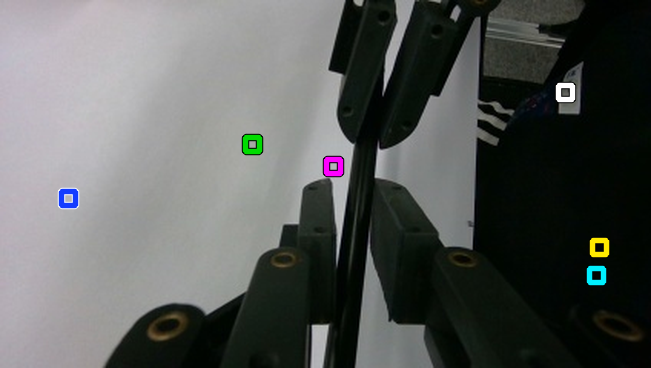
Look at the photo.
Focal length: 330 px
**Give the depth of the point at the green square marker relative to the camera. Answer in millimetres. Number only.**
191

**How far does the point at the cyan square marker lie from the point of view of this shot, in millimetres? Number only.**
173

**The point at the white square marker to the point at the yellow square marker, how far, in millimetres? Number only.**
122

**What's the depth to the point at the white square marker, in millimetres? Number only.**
240

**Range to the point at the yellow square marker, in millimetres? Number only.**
177

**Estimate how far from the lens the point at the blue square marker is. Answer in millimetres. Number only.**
173

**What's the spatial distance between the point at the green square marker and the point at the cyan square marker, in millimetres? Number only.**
197

